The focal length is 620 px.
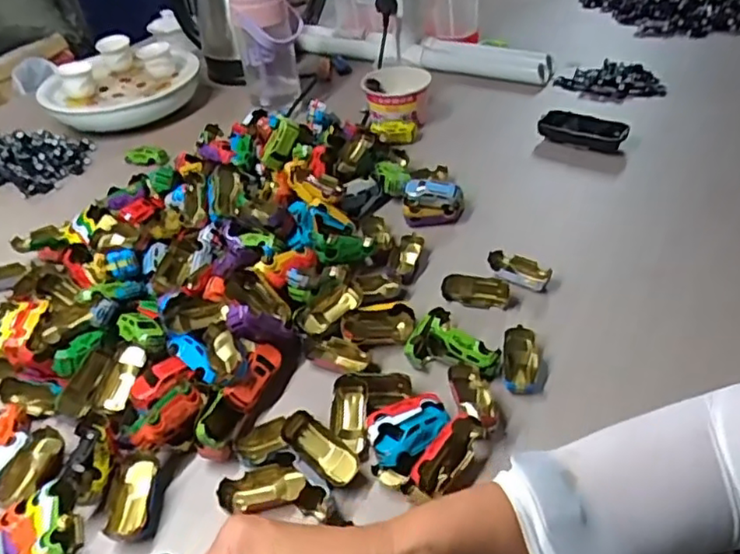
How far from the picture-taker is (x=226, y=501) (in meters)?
0.447

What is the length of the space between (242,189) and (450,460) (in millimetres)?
396

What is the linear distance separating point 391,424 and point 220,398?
14.6 centimetres

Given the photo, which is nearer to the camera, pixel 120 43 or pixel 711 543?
pixel 711 543

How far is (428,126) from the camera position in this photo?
2.816ft

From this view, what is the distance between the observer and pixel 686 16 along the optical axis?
3.016 feet

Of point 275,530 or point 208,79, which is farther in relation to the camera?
point 208,79

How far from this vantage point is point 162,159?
2.876 ft

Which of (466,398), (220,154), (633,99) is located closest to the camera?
(466,398)

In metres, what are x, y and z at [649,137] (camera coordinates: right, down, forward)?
(0.337, -0.169, 0.751)

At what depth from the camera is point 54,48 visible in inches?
78.58

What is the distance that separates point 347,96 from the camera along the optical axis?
0.991 meters

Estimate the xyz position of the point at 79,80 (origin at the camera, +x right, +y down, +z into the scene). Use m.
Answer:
(-0.442, -0.300, 0.953)

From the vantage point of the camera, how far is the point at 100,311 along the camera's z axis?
58.2 cm

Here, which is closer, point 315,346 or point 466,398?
point 466,398

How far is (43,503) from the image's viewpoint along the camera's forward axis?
1.457ft

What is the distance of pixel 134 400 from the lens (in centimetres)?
51.9

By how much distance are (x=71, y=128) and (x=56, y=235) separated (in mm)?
317

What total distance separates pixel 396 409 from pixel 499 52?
64.5 cm

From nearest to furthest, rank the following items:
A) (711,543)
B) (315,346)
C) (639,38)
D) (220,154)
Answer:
(711,543) < (315,346) < (220,154) < (639,38)

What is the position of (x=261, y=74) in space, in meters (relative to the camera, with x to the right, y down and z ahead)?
(-0.163, -0.305, 0.941)

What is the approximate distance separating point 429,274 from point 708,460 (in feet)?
1.052

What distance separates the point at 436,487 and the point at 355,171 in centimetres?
42.6
